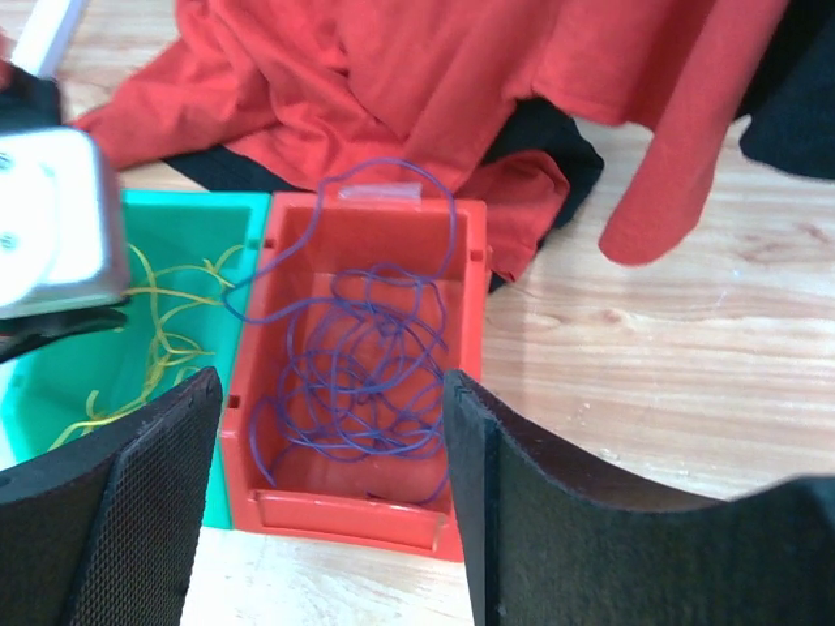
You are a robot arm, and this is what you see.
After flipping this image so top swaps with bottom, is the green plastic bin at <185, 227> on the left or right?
left
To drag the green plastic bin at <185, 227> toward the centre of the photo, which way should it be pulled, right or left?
right
